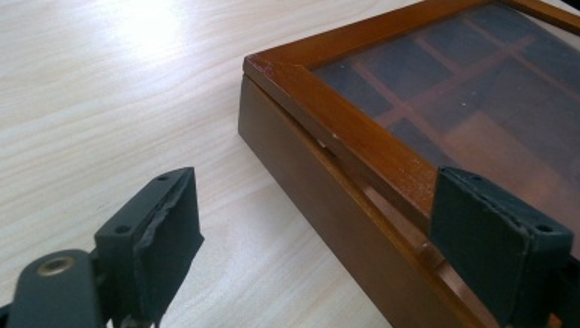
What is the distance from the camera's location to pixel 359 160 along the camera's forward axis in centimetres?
14.3

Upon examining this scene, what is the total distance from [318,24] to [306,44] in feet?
0.45

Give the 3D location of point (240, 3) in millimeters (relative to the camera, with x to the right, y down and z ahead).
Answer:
(-47, -152, 309)

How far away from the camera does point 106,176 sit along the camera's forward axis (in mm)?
186

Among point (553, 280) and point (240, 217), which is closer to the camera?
point (553, 280)

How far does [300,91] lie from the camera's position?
16.9 cm

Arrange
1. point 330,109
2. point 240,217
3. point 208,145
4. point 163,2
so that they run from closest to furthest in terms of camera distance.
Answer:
point 330,109
point 240,217
point 208,145
point 163,2

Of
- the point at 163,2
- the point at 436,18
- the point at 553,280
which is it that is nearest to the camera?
the point at 553,280

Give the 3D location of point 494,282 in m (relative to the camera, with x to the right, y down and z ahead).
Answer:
(0.044, 0.025, 0.070)

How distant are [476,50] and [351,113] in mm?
153

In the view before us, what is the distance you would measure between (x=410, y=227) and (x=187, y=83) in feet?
0.60

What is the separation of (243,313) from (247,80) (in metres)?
0.12

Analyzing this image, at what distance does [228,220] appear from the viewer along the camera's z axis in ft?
0.61

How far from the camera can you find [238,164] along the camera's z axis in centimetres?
20.7

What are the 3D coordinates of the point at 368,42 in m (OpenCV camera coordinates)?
(0.050, -0.077, 0.210)

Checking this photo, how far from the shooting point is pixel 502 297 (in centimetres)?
6.7

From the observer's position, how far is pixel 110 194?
181 mm

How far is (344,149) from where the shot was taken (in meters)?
0.15

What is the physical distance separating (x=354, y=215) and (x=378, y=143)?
3.6 cm

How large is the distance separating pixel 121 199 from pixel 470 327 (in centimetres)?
17.5

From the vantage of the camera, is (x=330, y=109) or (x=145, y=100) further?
(x=145, y=100)

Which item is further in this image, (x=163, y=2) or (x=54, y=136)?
(x=163, y=2)

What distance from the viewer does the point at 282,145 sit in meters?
0.18
